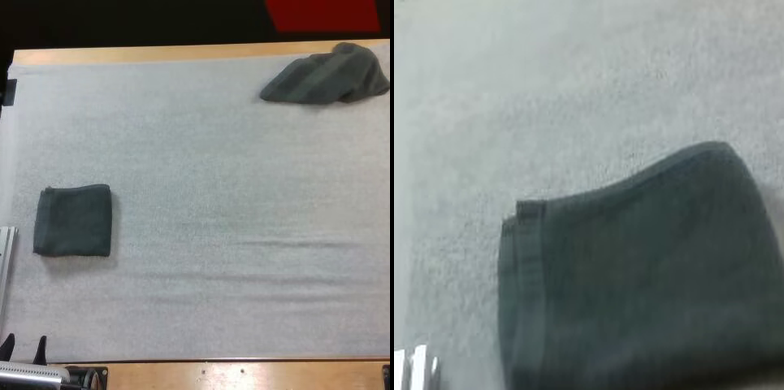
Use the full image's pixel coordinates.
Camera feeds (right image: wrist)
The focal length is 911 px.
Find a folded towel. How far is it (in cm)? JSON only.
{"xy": [640, 275], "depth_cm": 46.1}
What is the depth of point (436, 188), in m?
0.56
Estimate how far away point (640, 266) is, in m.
0.46
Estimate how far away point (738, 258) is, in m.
0.45
